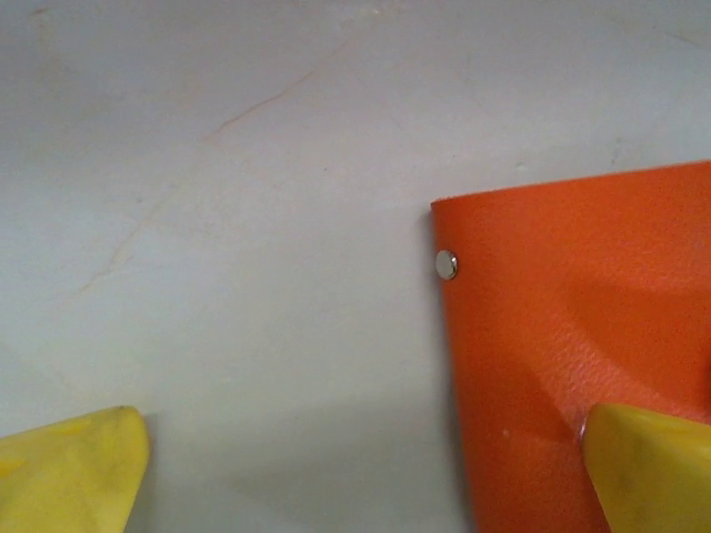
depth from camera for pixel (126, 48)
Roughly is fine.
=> about 9 centimeters
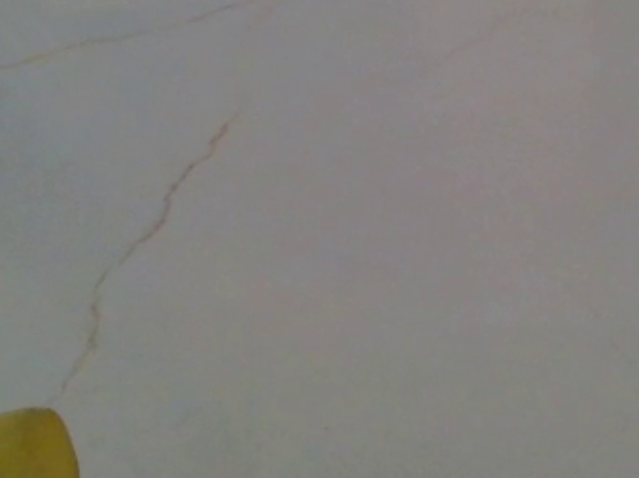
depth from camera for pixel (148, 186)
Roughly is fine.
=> about 25 centimeters
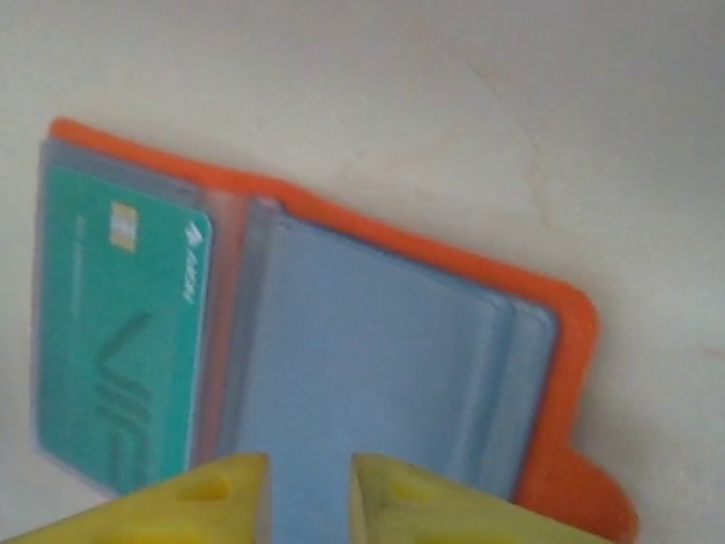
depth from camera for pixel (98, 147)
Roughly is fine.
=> about 18 centimeters
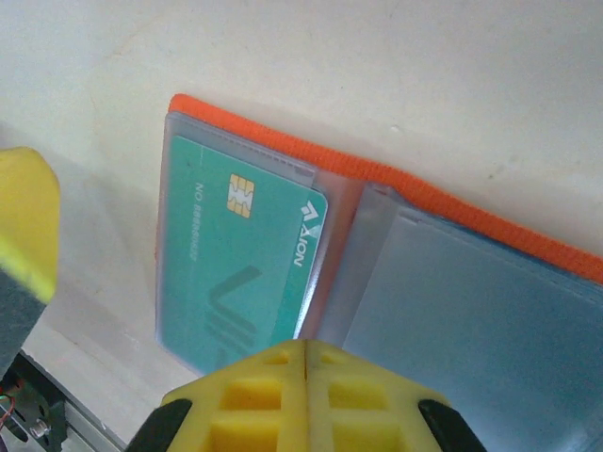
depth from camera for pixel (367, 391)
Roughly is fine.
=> about 7 centimeters
